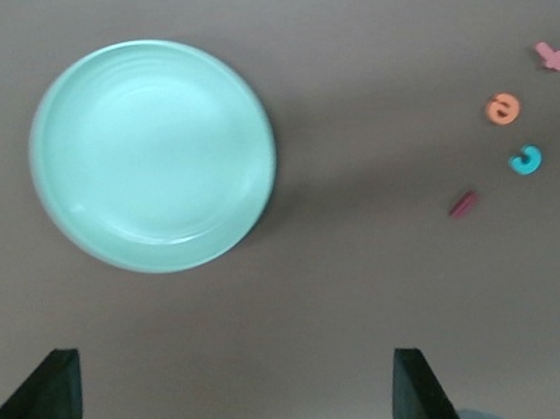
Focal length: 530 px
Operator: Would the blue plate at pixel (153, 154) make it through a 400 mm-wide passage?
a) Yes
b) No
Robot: a) Yes
